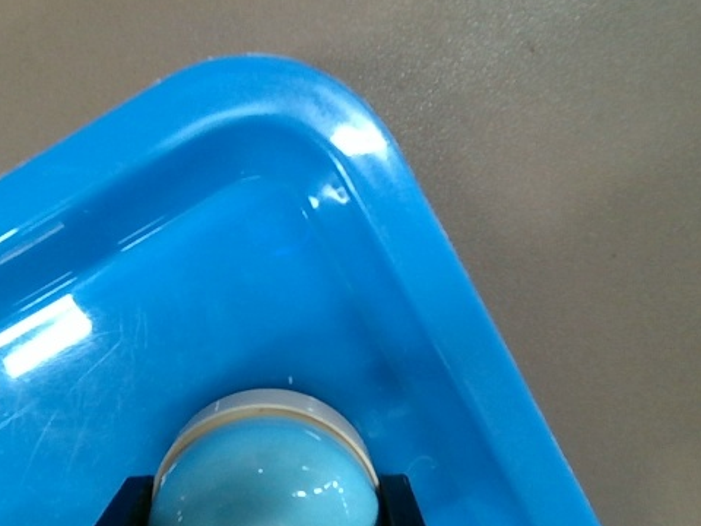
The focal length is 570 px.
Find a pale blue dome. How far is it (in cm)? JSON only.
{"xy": [265, 525], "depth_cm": 11.8}
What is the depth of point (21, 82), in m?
0.154
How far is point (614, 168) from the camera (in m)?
0.155
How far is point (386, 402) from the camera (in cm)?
15.8
